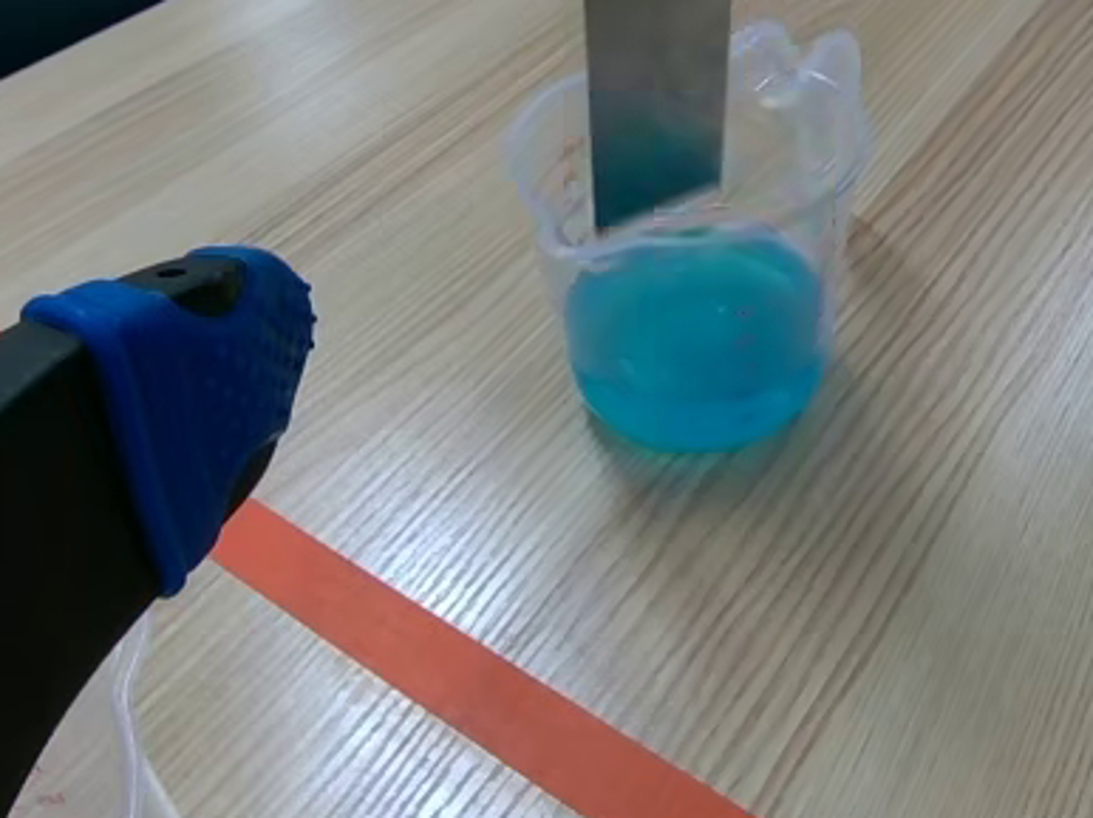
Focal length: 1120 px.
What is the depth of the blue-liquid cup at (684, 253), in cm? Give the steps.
Actual size ≈ 8.0 cm
Edge pixels: (552, 292), (848, 205)
Apparent size = √((848 − 552)² + (292 − 205)²) = 309 px
Distance from the camera = focal length × actual size ÷ apparent size = 1120 × 8.0 ÷ 309 = 29.0 cm
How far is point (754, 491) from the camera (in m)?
0.30
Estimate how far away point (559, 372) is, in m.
0.34
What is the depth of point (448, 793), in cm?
24.1
